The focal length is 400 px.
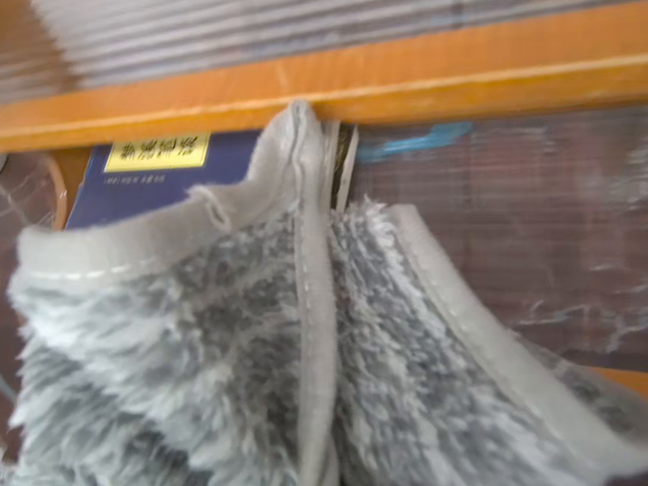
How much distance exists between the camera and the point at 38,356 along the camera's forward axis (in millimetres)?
73

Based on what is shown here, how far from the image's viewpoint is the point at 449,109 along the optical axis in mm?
107

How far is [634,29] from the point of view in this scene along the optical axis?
0.306 feet

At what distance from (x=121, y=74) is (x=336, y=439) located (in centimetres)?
15.0

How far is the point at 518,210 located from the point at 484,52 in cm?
16.9

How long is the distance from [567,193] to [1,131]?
292 mm

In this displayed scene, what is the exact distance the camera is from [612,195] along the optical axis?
23.9 centimetres

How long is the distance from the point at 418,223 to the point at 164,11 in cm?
15.3

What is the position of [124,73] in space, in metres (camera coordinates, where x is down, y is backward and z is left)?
(-0.063, -0.156, 0.080)

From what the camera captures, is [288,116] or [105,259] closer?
[105,259]

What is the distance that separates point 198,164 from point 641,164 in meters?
0.275

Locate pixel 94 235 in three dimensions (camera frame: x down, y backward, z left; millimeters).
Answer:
(-1, -68, 40)

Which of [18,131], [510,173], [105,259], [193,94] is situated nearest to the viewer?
[105,259]

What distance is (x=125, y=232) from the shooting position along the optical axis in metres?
0.070

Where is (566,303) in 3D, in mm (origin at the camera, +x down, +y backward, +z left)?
(30, -219, -128)

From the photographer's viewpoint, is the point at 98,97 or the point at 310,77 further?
the point at 98,97

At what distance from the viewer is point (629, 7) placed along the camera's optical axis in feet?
0.317

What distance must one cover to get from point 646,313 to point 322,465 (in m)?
0.212

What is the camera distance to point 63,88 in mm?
165

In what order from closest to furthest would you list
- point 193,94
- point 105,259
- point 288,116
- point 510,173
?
point 105,259 → point 288,116 → point 193,94 → point 510,173

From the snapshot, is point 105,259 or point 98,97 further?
point 98,97

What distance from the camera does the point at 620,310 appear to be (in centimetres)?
21.1

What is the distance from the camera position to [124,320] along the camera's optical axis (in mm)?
69
